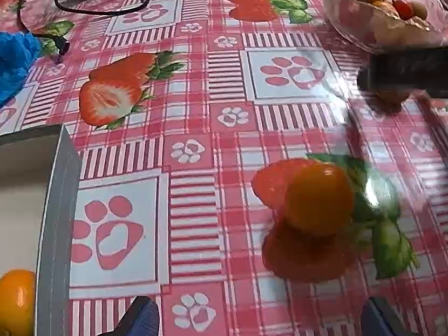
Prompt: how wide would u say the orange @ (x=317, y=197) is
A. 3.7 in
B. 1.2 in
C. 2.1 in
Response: B

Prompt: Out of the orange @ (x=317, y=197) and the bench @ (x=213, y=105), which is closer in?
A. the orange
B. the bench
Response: A

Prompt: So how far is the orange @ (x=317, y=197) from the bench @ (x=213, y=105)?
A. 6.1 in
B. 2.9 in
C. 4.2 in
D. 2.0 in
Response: C

